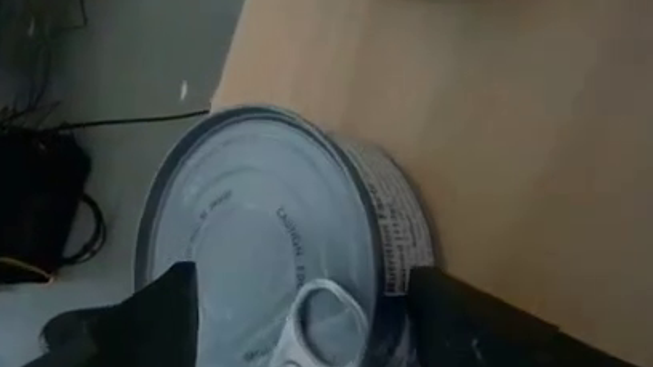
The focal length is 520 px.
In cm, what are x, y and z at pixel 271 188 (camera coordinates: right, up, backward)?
(-1.3, -0.1, -12.0)

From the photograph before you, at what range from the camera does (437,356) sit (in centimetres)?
9.5

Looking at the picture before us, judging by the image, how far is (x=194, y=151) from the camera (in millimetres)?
133

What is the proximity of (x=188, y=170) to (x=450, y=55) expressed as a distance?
72 millimetres

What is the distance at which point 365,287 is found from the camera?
4.12 inches

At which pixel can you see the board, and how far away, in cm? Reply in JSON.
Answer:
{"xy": [581, 151], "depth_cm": 11.3}

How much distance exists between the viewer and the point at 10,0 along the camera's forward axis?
221.4cm

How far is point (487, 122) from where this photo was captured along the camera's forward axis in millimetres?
125

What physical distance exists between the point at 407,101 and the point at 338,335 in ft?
0.209

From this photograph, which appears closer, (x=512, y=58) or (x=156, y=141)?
(x=512, y=58)

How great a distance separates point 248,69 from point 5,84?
2542 mm

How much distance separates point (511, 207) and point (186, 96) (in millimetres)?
1537

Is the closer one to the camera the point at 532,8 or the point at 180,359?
the point at 180,359

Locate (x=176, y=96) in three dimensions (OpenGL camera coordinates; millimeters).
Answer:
(-469, 270, -1587)

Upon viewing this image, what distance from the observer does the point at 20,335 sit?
209.1 cm

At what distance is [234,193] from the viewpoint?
4.94 inches

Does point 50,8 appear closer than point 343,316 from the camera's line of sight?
No

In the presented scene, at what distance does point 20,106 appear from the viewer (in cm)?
229.0
